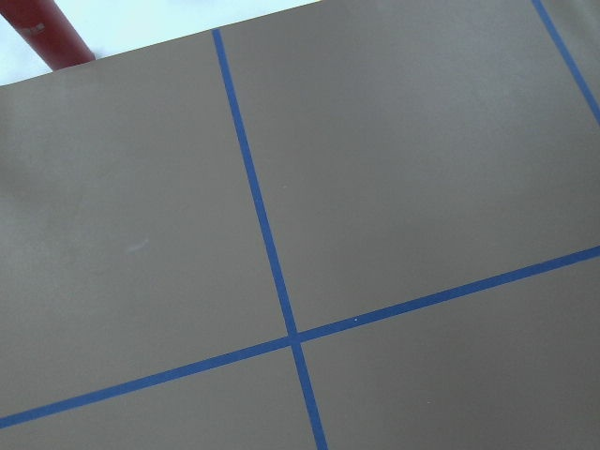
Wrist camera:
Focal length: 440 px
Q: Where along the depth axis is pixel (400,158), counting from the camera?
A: 49.2 cm
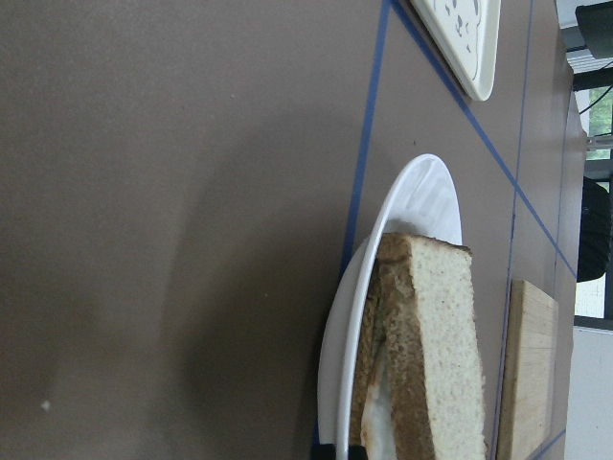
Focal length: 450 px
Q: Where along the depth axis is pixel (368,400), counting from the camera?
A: 19.6 cm
